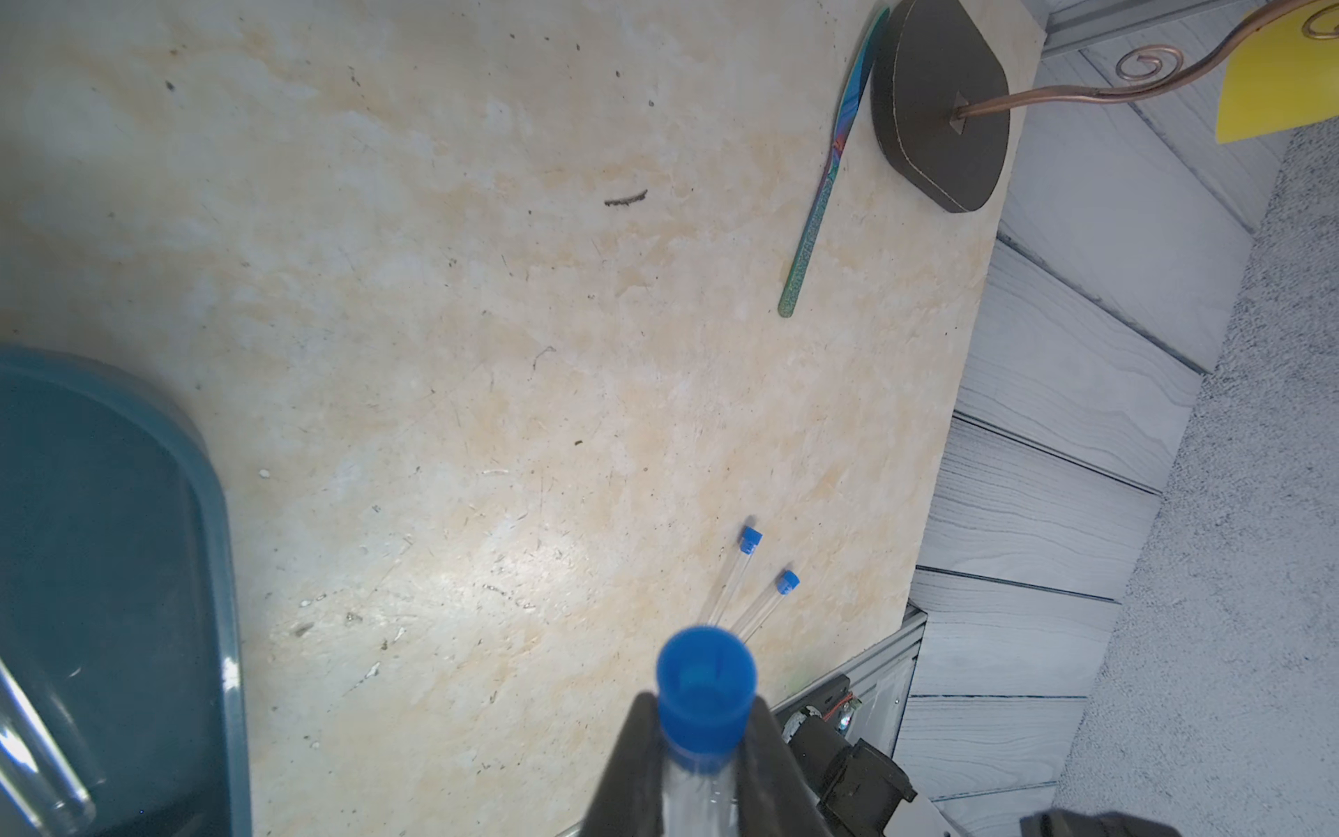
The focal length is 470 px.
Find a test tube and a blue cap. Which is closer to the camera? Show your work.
Test tube: at (788, 579), depth ≈ 46.6 cm
Blue cap: at (722, 702), depth ≈ 7.3 cm
Compare the depths: 7.3 < 46.6
Closer to the camera: blue cap
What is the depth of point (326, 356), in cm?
20.8
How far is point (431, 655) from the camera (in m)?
0.272
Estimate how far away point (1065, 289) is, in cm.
57.2
